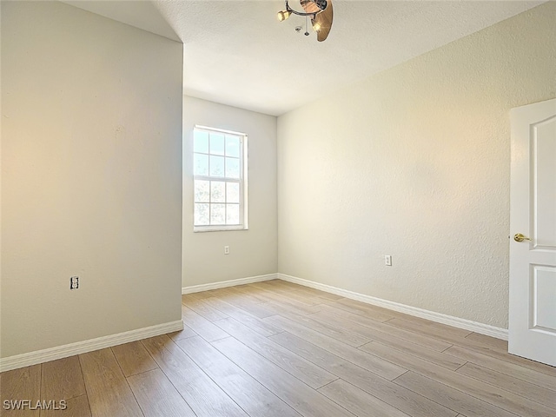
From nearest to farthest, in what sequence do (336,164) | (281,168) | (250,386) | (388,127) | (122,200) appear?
1. (250,386)
2. (122,200)
3. (388,127)
4. (336,164)
5. (281,168)

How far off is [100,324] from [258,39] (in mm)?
2776

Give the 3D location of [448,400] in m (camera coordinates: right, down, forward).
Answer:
(0.96, 1.08, 1.73)

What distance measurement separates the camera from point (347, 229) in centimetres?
391

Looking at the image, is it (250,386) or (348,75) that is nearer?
(250,386)

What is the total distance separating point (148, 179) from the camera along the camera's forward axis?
2.69 meters

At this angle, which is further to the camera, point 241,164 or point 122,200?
point 241,164

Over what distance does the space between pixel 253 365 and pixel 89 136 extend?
7.00ft

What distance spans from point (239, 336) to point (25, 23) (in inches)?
113

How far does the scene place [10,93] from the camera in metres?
2.13

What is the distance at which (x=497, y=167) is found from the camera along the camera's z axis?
2605mm

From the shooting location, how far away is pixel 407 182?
326cm

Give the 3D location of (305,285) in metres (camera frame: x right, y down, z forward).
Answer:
(0.40, 1.12, 4.50)

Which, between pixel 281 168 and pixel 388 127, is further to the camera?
pixel 281 168

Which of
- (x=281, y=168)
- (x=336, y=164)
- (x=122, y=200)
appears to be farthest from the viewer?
(x=281, y=168)

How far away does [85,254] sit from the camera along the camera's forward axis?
7.86 feet

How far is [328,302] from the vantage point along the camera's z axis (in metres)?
3.64

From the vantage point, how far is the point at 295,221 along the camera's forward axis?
4703mm

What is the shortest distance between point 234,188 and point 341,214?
168 centimetres

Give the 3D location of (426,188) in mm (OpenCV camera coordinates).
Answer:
(1497, -196, 3092)

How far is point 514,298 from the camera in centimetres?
233

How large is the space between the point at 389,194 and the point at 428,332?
4.73 ft

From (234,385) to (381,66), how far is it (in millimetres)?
3321
